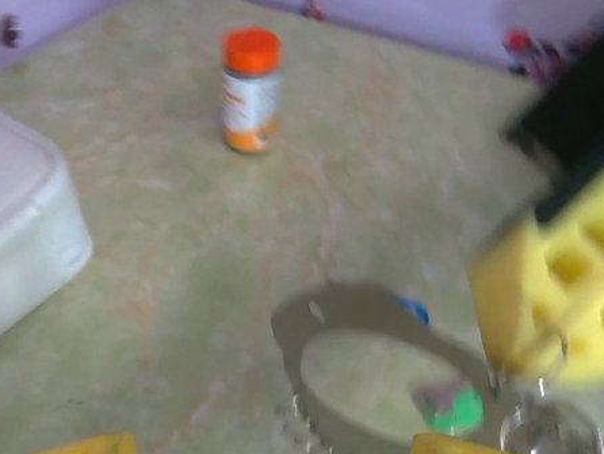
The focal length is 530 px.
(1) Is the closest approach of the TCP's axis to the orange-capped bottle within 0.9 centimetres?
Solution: nope
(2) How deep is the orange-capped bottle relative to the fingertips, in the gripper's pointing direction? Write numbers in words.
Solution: forty-three centimetres
